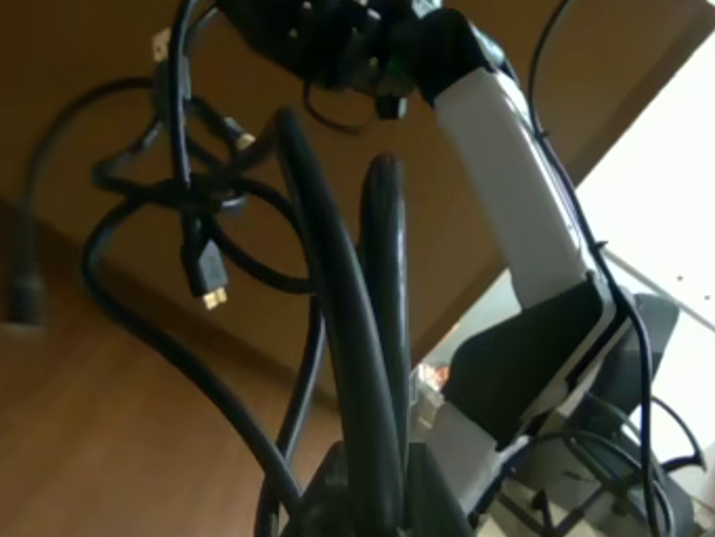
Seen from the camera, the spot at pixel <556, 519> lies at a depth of 9ft.
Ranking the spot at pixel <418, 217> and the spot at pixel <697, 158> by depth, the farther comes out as the spot at pixel <697, 158>.
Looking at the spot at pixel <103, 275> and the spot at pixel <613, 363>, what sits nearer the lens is the spot at pixel <103, 275>.
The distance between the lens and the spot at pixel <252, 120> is 3ft.
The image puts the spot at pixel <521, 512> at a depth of 9ft.
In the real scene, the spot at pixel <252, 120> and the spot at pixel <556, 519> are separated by 8ft, point to point.
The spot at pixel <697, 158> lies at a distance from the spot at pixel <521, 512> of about 5ft.
